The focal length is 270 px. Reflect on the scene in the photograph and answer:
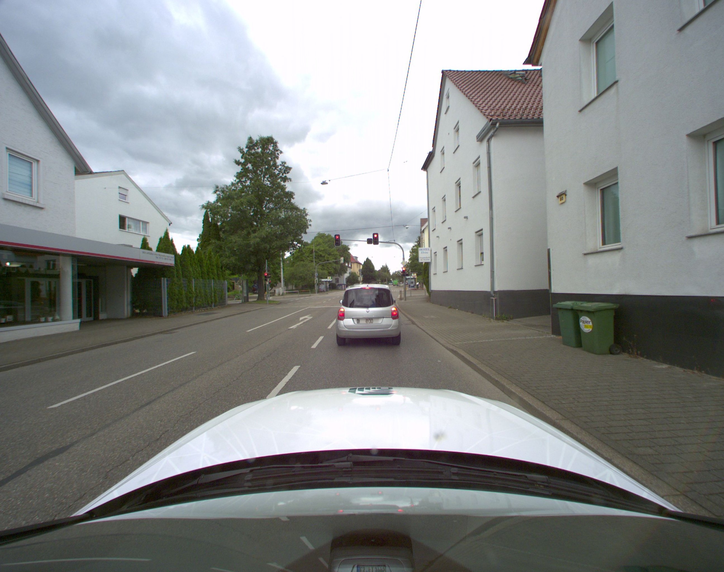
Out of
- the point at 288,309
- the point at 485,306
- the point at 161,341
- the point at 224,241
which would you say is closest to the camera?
the point at 161,341

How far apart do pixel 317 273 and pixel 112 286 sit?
3529 centimetres

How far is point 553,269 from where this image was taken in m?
6.77

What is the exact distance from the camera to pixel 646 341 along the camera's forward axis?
4.59 m

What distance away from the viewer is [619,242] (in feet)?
16.5

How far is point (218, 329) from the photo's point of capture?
35.8 feet

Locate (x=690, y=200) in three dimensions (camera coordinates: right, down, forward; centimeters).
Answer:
(482, -124, 404)

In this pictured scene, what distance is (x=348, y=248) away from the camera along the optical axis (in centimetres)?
7318

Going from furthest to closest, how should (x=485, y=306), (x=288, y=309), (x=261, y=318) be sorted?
(x=288, y=309), (x=261, y=318), (x=485, y=306)

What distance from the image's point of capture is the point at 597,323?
5.02m

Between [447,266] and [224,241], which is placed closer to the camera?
[447,266]

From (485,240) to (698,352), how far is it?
24.0 feet

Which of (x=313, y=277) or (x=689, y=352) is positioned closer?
(x=689, y=352)

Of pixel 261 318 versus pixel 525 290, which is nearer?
pixel 525 290

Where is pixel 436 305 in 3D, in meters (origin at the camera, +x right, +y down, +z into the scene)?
(4.46, 1.31, 17.29)

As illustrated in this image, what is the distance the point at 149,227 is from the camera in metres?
28.9

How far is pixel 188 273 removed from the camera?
1695cm

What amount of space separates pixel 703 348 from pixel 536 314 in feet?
20.3

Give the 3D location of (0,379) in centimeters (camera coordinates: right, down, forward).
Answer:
(-719, 184, 532)

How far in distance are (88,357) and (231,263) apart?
18.6 meters

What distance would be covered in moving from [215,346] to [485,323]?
8.36m

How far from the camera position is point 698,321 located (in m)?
3.85

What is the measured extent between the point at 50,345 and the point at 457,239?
15588mm
